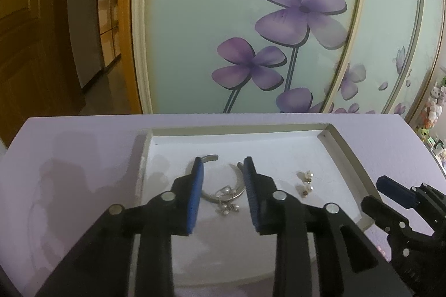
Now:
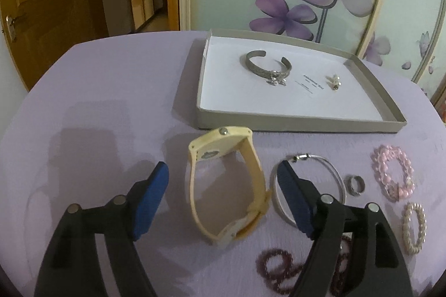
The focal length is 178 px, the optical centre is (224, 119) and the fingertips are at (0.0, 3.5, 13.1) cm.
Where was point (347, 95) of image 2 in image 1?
[319, 192]
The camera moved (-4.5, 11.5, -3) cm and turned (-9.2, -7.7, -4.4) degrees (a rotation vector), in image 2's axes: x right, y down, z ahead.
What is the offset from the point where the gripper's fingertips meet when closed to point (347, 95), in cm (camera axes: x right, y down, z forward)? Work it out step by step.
Same point in image 1: (319, 192)
Lens distortion: too large to triangulate
Estimated depth ≈ 22.0 cm
Right of the camera ≈ 18.7 cm
Down from the camera ≈ -3.6 cm
Offset = (right, down, depth) - fingertips = (18.7, -3.6, 22.0) - (0.0, 3.5, 13.1) = (18.7, -7.1, 8.9) cm
Between the fingers? no
